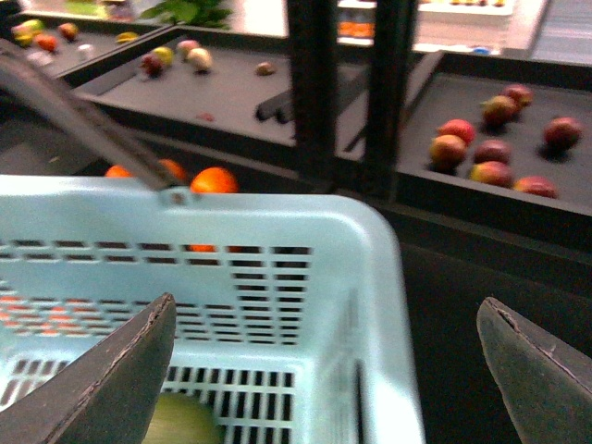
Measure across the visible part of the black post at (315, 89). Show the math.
Actual size ≈ 8.1 cm
Edge pixels: (292, 90), (335, 89)
Apparent size = √((335 − 292)² + (90 − 89)²) = 43 px
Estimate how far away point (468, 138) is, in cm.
85.0
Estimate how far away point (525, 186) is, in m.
0.692
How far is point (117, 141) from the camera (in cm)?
18.5
